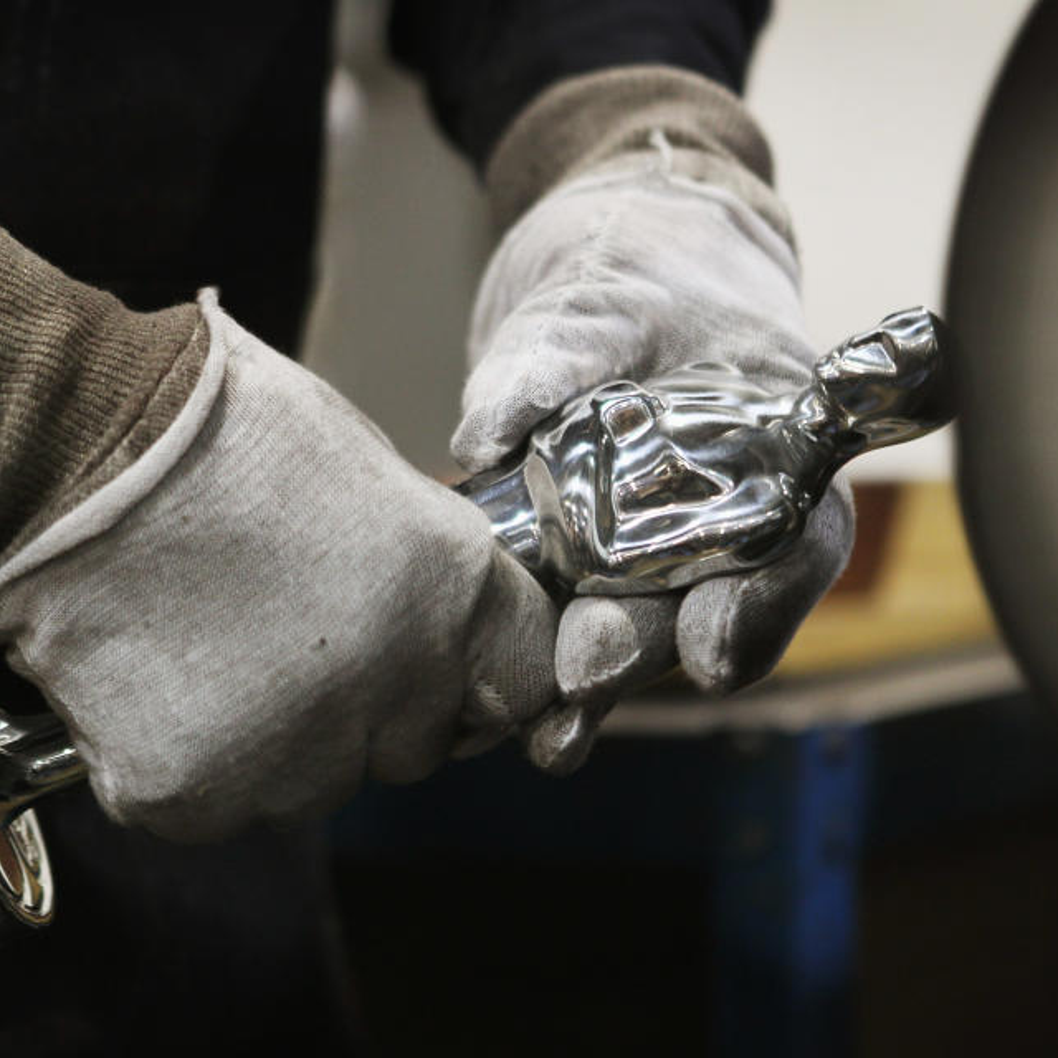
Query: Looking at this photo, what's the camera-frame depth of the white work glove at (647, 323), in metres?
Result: about 0.560 metres
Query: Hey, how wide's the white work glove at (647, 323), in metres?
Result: about 0.090 metres
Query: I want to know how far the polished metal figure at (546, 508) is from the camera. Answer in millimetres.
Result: about 519 millimetres
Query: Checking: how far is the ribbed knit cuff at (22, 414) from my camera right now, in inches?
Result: about 19.2 inches
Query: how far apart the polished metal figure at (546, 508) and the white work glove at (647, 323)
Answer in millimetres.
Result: about 69 millimetres
